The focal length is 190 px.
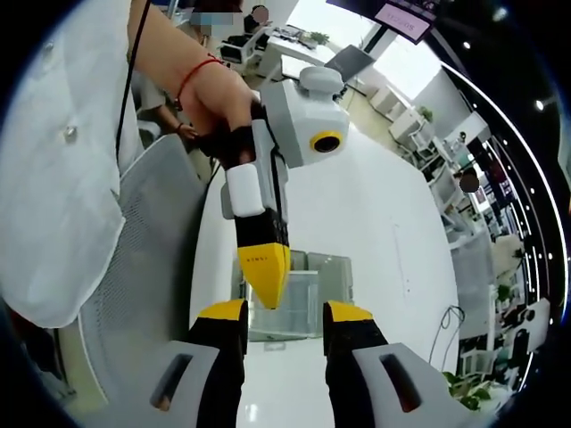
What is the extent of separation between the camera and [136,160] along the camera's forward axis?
178 mm

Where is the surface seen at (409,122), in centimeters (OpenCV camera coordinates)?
(238.4, -186.6, 275.7)

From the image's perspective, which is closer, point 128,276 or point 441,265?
point 128,276

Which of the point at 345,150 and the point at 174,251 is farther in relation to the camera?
the point at 345,150

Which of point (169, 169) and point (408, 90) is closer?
point (169, 169)

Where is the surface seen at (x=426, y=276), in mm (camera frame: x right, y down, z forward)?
(534, 222, 548)

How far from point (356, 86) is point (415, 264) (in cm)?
499.4

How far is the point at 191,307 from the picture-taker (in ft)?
0.843

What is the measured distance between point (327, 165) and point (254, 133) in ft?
1.564

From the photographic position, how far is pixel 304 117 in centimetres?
11.8

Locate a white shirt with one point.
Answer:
(63,178)

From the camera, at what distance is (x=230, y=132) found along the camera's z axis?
0.118 m

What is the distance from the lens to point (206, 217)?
337 millimetres

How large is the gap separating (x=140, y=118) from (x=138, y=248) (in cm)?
71.7

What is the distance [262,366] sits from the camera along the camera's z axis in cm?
25.3

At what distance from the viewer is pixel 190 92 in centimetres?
11.7

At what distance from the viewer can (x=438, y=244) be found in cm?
70.0

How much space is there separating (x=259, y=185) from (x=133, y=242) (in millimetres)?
200
